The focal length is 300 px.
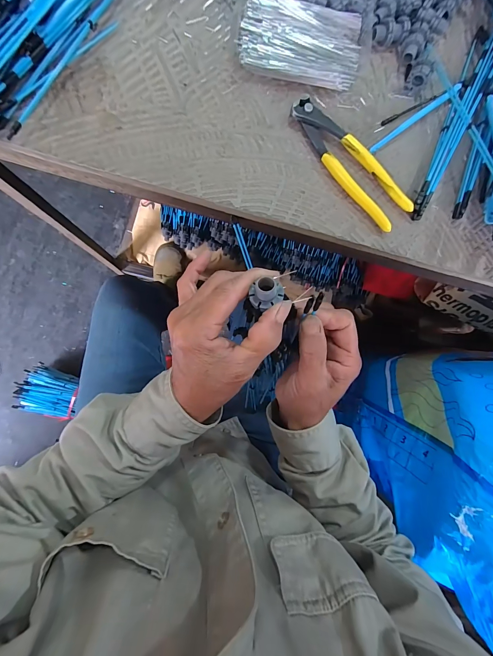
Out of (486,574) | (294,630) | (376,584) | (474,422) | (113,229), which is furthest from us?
(113,229)

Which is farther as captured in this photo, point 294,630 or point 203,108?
point 203,108

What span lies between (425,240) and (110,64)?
0.383 m

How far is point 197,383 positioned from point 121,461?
0.094 meters

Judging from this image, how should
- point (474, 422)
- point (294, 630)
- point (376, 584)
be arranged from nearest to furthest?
1. point (294, 630)
2. point (376, 584)
3. point (474, 422)

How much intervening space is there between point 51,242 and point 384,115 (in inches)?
41.12

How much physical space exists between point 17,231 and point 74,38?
914mm

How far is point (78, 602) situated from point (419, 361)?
63.1 cm

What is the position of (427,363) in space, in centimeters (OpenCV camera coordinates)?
(35.7, 6.9, 58.4)

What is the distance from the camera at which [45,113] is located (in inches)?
11.60

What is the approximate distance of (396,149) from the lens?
1.085 feet

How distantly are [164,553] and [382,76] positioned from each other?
508 millimetres

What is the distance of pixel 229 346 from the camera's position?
0.699ft

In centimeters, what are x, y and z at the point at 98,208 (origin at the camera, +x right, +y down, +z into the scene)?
(-50.6, -41.2, 102.4)

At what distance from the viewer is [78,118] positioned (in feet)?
0.979

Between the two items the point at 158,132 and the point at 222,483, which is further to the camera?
the point at 158,132

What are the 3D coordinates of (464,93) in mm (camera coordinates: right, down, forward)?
(248, -268, 330)

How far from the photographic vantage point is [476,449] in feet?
1.238

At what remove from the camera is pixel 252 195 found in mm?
311

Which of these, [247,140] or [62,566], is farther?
[247,140]

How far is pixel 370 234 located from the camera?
0.321 m

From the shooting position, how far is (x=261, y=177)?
1.031 feet

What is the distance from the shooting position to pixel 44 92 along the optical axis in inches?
11.62
